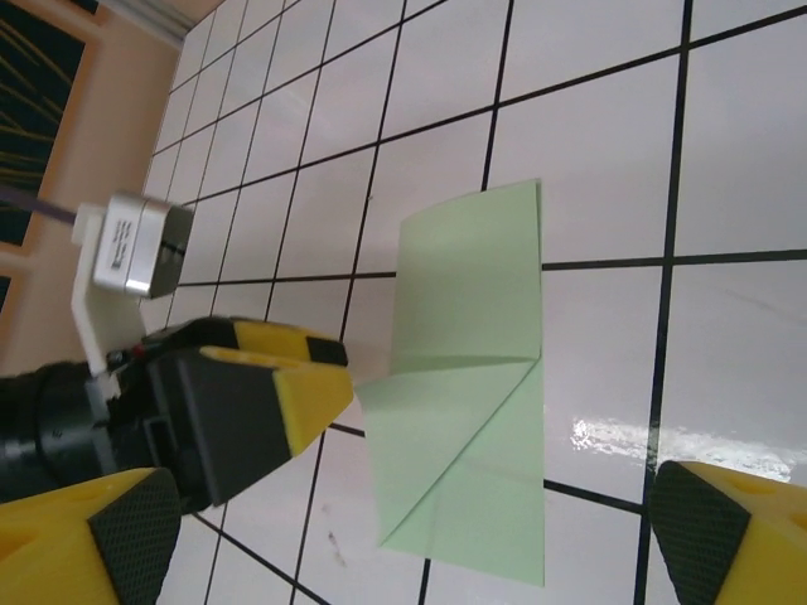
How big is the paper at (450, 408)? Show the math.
True span ≈ 19.5 cm
Edges: (450, 202), (450, 562)
Apparent span = 562 - 202 = 360 px
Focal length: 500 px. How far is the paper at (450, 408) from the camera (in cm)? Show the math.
Depth = focal length · true span / apparent span = 500 · 19.5 / 360 = 27.1 cm
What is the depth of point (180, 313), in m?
0.52
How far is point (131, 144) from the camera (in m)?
0.74
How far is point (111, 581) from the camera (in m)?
0.07
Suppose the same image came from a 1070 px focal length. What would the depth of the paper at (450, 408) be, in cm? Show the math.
Depth = focal length · true span / apparent span = 1070 · 19.5 / 360 = 58.0 cm
